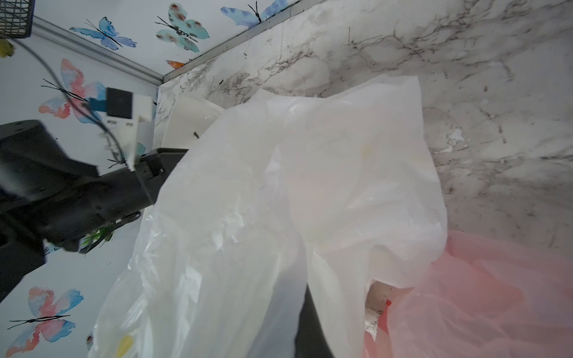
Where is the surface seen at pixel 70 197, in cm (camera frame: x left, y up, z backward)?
(22.7, -1.9, -20.9)

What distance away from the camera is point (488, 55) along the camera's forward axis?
0.196 m

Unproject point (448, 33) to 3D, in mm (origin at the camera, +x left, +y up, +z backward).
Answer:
(-174, 146, -216)

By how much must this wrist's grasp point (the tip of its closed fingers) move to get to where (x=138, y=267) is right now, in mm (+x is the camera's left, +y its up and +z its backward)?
(119, -16, -64)

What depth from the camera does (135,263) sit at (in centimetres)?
16.4

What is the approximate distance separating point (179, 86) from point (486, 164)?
66.6cm

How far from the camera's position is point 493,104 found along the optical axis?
0.191 meters

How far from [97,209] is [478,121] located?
403 millimetres

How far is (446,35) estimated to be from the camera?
21.8 cm

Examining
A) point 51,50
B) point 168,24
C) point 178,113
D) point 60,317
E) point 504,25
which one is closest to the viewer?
point 504,25

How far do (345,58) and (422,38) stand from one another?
0.298ft

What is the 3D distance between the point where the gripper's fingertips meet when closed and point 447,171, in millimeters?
207

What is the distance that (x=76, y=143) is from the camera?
21.59 inches

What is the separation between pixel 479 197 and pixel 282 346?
22.9 cm

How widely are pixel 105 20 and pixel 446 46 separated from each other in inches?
26.41

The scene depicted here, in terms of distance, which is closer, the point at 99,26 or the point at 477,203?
the point at 477,203

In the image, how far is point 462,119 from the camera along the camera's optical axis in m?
0.204

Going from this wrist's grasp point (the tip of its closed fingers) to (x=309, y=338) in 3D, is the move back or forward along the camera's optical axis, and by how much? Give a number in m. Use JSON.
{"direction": "back", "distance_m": 0.034}

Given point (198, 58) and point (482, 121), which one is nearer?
point (482, 121)

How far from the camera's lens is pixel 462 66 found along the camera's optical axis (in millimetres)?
207

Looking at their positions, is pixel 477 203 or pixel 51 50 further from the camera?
pixel 51 50

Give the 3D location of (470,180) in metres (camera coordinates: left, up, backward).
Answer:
(-0.179, -0.003, -0.197)

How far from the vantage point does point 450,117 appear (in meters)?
0.209

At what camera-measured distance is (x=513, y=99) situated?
7.23 inches

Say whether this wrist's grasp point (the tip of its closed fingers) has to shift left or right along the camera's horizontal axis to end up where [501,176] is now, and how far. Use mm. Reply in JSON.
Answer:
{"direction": "right", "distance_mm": 196}

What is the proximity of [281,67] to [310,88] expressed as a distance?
78mm

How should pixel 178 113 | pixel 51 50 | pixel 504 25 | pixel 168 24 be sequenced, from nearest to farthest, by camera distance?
1. pixel 504 25
2. pixel 178 113
3. pixel 168 24
4. pixel 51 50
